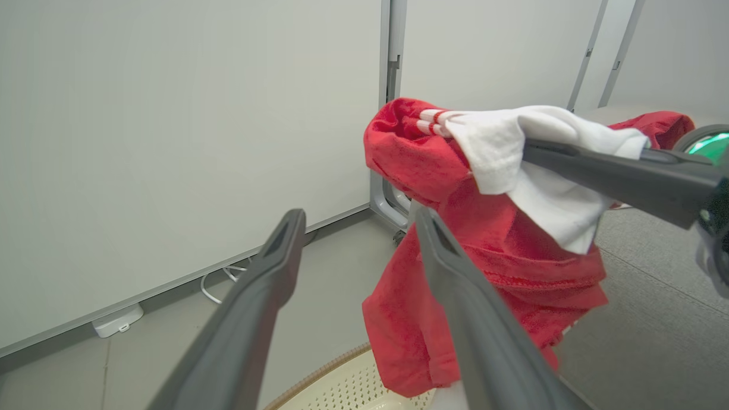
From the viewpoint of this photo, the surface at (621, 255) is 34.6 centimeters away.
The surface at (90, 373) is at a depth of 56.2 centimeters.
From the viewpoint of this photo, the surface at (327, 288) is 74.7 centimeters away.
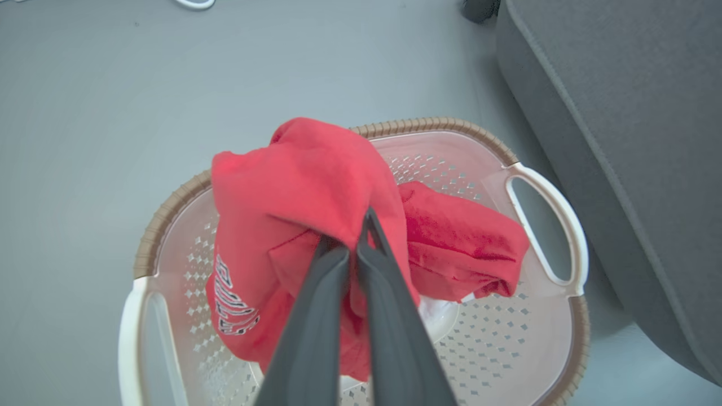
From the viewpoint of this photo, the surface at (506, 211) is 24.9 centimeters away.
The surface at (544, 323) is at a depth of 22.3 centimeters.
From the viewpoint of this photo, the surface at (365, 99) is 41.7 centimeters away.
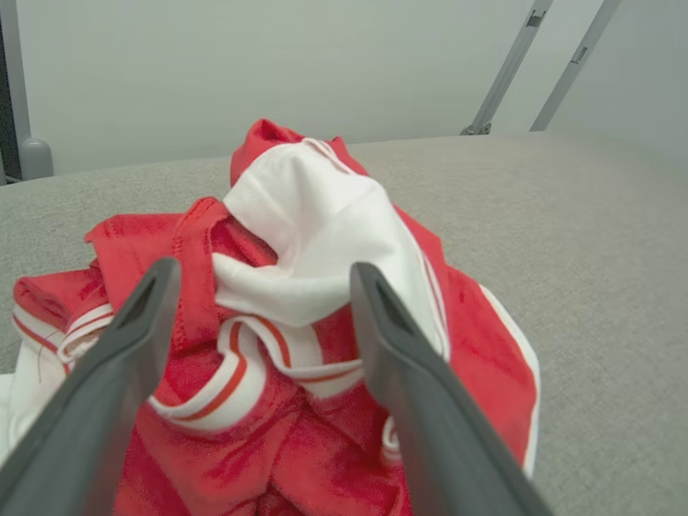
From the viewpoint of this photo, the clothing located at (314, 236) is 14.5 centimeters away.
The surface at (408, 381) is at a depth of 7.7 centimeters.
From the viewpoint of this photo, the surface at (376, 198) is 14.9 centimeters away.
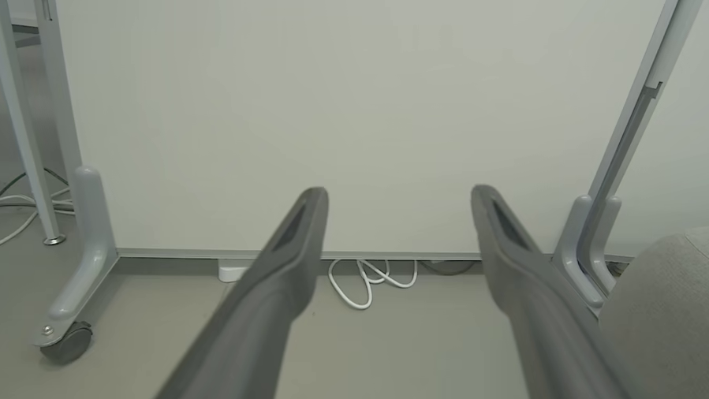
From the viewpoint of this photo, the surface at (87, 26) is 58.1 centimeters away.
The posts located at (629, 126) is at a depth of 70.4 centimeters.
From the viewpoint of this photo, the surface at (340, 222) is 77.8 centimeters away.
